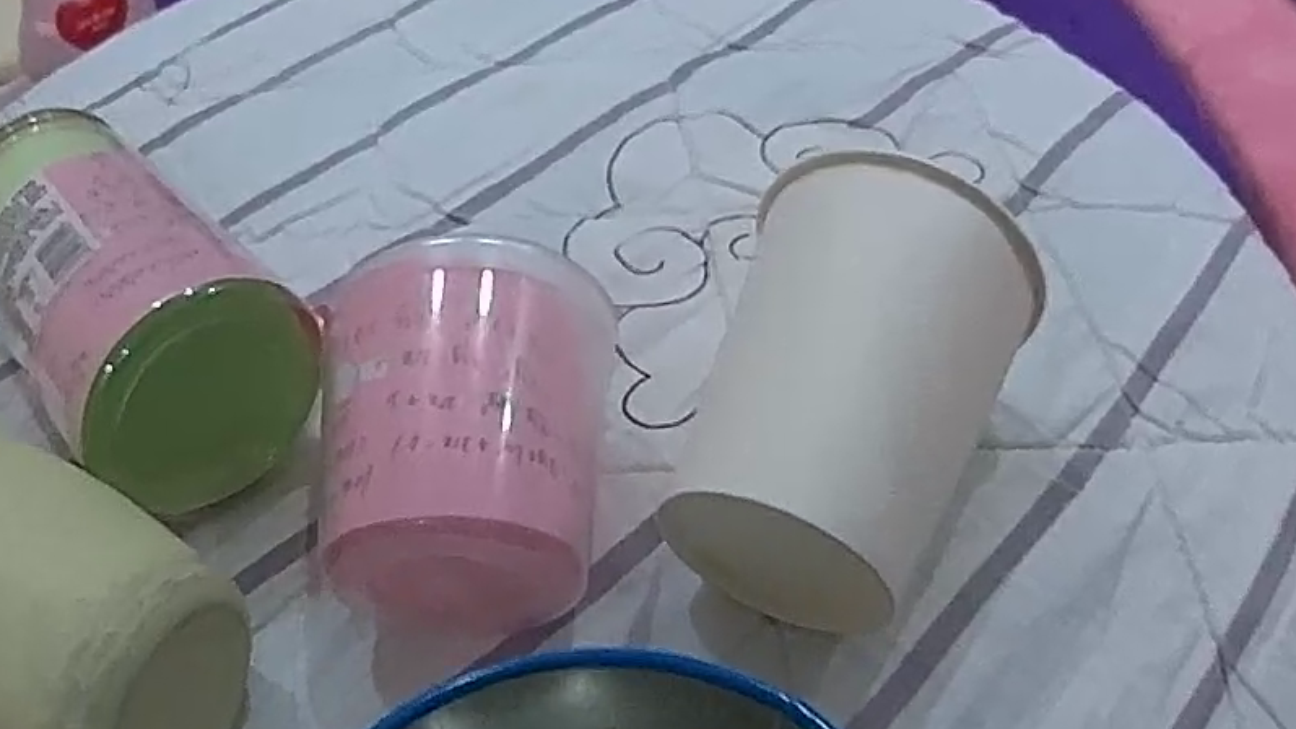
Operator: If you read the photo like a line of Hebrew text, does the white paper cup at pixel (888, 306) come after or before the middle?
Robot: before
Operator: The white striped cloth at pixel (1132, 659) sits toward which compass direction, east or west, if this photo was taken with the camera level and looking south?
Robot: west
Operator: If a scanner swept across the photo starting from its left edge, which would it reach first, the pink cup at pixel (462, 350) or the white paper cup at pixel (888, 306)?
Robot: the pink cup
